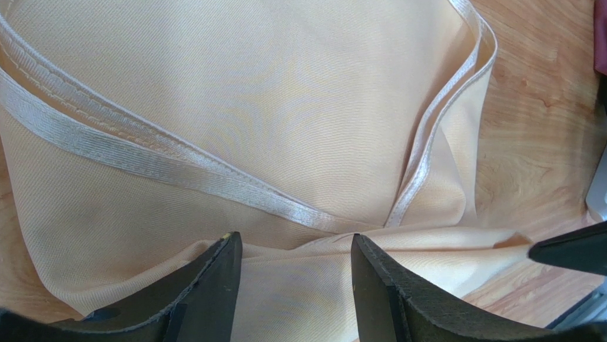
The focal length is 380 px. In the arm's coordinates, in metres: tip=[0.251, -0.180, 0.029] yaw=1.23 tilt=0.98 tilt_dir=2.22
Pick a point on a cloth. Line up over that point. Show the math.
Cloth: at (256, 108)
Where the gripper would land: (263, 235)
Error right in the image ~ -0.004 m
Error up in the image ~ 0.054 m
Image right, in the arm's axes = (cos(yaw), sin(yaw)) = (cos(1.23), sin(1.23)) = (0.334, 0.942)
Image up, in the arm's axes = (-sin(yaw), cos(yaw)) = (-0.942, 0.334)
Move = error right * image right + error up * image up = -0.004 * (0.334, 0.942) + 0.054 * (-0.942, 0.334) = (-0.052, 0.014) m
Target = tip + move = (0.251, -0.180) + (-0.052, 0.014) = (0.199, -0.166) m
Length of the move = sqrt((-0.052)**2 + 0.014**2) = 0.054 m
Lined up already (within 0.02 m)? 0.054 >= 0.02, so no
